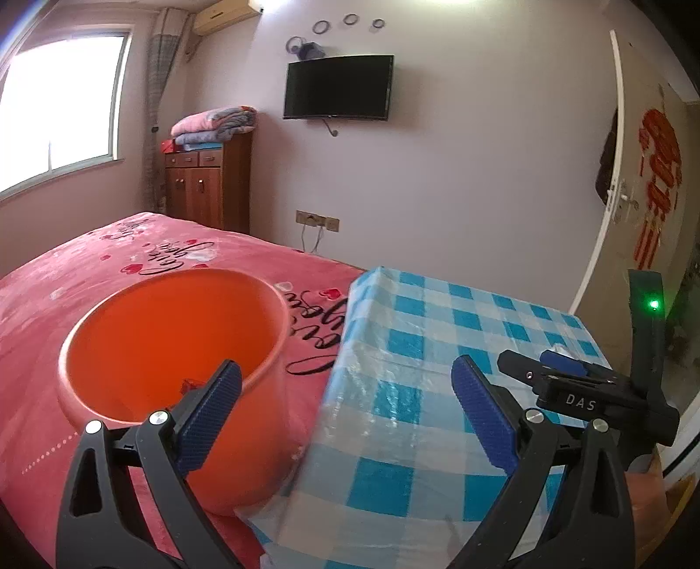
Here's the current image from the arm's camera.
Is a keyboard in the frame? Nope.
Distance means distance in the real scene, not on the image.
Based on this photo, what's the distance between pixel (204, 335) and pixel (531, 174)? 162.8 cm.
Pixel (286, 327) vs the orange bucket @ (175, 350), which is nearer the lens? Pixel (286, 327).
